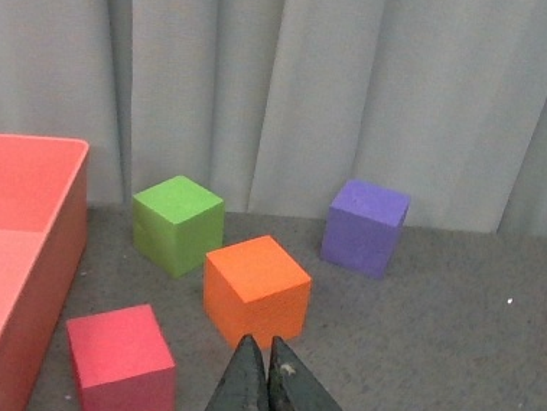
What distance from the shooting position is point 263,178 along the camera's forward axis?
59.6 cm

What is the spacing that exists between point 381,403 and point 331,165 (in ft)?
0.82

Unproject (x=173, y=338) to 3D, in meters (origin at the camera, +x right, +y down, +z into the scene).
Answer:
(-0.080, 0.107, 0.451)

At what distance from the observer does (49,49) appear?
1.716 feet

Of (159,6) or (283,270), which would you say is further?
(159,6)

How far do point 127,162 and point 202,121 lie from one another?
0.328 ft

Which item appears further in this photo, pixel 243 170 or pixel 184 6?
pixel 243 170

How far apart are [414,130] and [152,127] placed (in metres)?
0.25

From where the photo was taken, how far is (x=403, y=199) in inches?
21.63

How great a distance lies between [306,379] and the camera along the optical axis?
0.279ft

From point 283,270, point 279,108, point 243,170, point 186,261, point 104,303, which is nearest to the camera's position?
point 283,270

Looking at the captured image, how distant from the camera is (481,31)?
531mm

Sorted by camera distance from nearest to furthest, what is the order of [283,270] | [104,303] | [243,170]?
[283,270], [104,303], [243,170]

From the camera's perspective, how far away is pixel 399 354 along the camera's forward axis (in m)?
0.47

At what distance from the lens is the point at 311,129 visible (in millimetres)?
566

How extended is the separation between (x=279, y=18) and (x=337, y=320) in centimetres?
27.4

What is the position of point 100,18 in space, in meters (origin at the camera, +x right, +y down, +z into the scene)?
(-0.155, -0.168, 0.514)

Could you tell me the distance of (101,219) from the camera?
0.59 metres

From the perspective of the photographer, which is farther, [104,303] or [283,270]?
[104,303]

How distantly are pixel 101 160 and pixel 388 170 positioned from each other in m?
0.29

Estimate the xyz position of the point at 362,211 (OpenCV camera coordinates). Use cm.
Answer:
(7.8, 0.6, 52.7)

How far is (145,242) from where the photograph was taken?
0.53 metres

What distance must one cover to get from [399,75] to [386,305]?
8.32 inches
